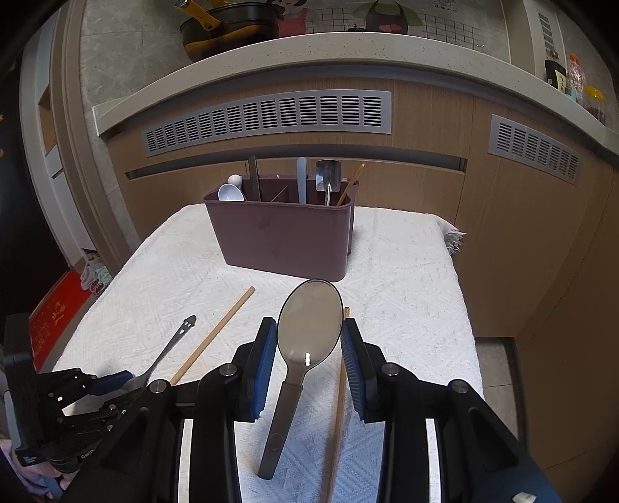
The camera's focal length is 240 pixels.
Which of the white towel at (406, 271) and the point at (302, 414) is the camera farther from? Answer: The white towel at (406, 271)
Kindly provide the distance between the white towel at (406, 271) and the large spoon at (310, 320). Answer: 8.8 inches
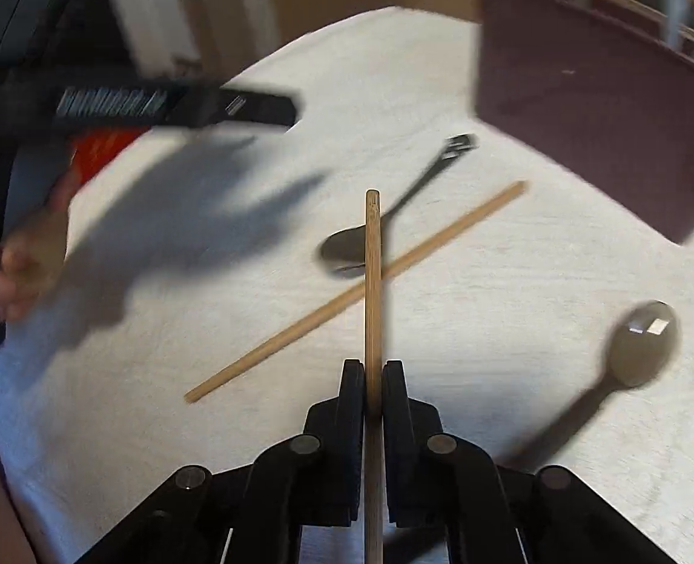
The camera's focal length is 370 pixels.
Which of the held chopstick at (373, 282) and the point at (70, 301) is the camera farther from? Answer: The point at (70, 301)
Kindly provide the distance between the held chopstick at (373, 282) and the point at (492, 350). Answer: 2.4 inches
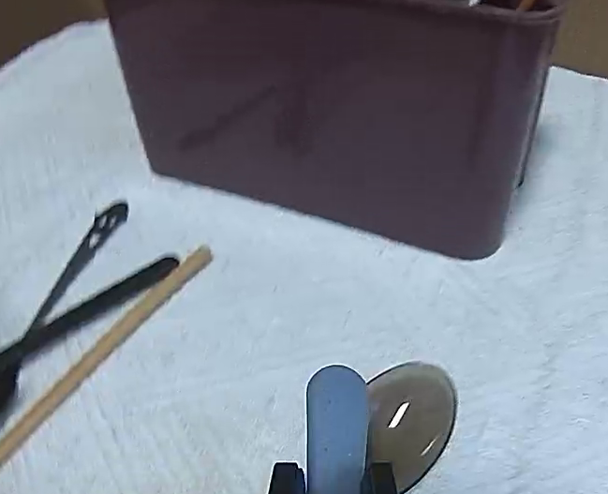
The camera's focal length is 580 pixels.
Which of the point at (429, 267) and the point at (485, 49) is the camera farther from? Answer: The point at (429, 267)
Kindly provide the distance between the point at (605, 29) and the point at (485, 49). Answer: 9.3 inches
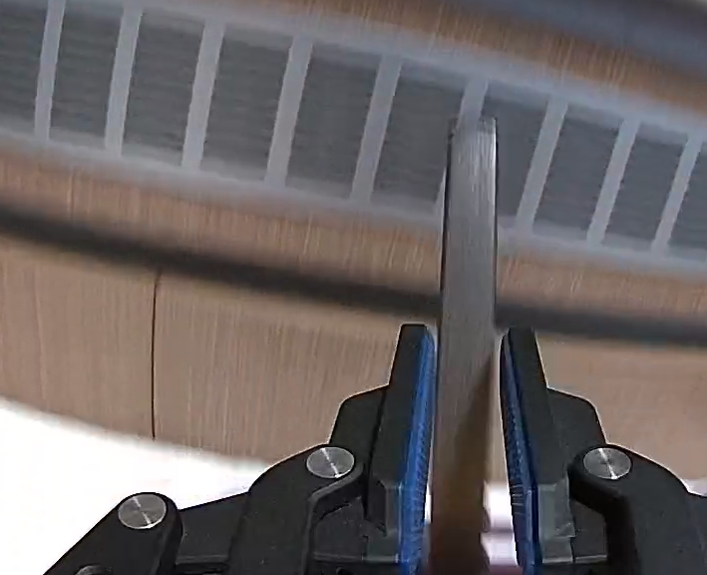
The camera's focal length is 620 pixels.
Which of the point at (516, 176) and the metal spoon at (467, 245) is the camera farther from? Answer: The point at (516, 176)
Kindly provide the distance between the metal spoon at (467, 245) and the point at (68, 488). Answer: 9.8 inches
